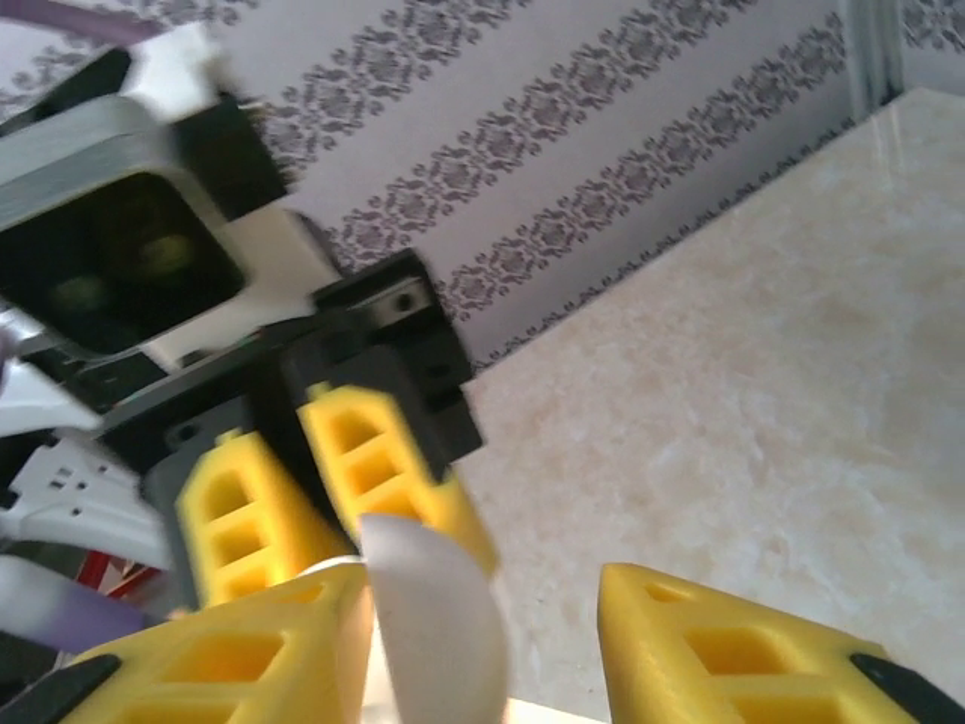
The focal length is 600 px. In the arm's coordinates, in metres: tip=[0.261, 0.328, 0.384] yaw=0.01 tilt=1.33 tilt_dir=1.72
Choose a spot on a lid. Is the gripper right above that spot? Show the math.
Lid: pixel (430, 619)
Where the gripper would land: (495, 600)
Gap right in the picture: about -0.009 m
Gap up in the picture: about -0.003 m
Picture right, in the arm's axes = (cos(yaw), sin(yaw)) = (cos(0.01), sin(0.01)) = (1.000, 0.010)
Picture up, in the arm's axes = (-sin(yaw), cos(yaw)) = (-0.010, 1.000)
Move = gap right * picture right + gap up * picture up = -0.009 * (1.000, 0.010) + (-0.003) * (-0.010, 1.000) = (-0.009, -0.003) m
New position = tip + move = (0.261, 0.328) + (-0.009, -0.003) = (0.252, 0.325) m
Distance to move = sqrt((-0.009)^2 + (-0.003)^2) = 0.009 m
Lined up (within 0.02 m)? 0.009 < 0.02, so yes
